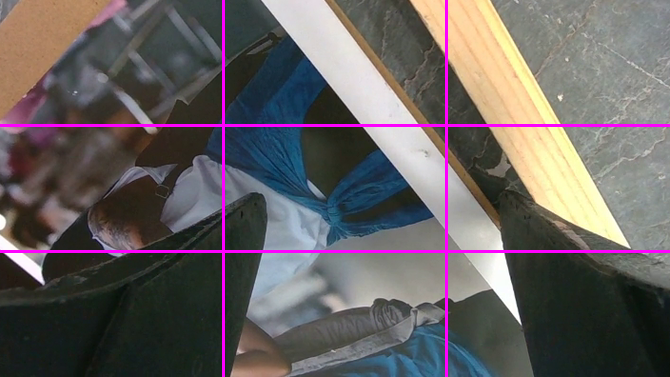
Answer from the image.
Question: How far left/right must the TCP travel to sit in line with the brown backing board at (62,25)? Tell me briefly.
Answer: Approximately 10.4 centimetres to the left.

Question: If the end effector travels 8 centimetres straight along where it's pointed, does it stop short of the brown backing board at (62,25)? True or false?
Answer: False

